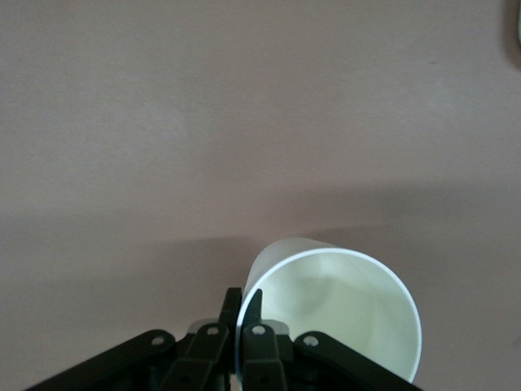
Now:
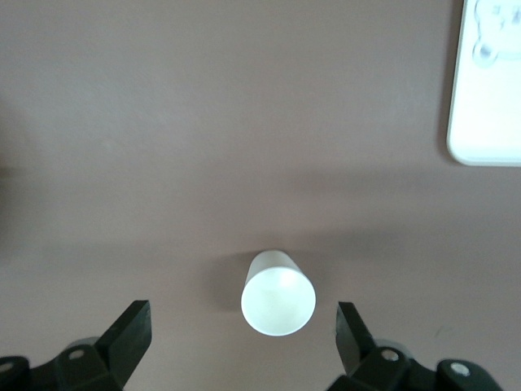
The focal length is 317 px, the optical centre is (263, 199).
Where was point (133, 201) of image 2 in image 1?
[46, 150]
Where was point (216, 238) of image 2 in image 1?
[174, 203]
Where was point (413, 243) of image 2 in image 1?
[475, 201]
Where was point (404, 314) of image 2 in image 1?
[467, 313]
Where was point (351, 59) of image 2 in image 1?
out of view
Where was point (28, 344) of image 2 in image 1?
out of view
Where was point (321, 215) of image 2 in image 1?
[332, 162]
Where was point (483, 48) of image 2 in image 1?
out of view
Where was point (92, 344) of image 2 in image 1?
on the gripper
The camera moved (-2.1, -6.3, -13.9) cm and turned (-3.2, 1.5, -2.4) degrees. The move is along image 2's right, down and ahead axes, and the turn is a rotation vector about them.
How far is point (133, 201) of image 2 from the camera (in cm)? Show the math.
Same point in image 1: (46, 150)
Lens distortion: small
Corrected for the turn = (46, 150) rotated by (3.2, -1.5, 2.4) degrees = (34, 121)
Parallax in x = 34 - 133 = -99 px
Pixels from centre = 34 - 263 = -229 px
Depth = (focal length * move right - pixels from centre * move ahead) / parallax = (317 * (-2.1) - (-229) * (-13.9)) / (-99) = (-665.7 - 3183.1) / (-99) = -3848.8 / (-99) = 38.9 cm
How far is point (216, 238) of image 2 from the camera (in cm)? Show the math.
Same point in image 1: (174, 203)
Lens distortion: small
Corrected for the turn = (174, 203) rotated by (3.2, -1.5, 2.4) degrees = (165, 181)
Parallax in y = 181 - 238 = -57 px
Pixels from centre = 181 - 199 = -18 px
Depth = (focal length * move down - pixels from centre * move ahead) / parallax = (317 * (-6.3) - (-18) * (-13.9)) / (-57) = (-1997.1 - 250.2) / (-57) = -2247.3 / (-57) = 39.4 cm
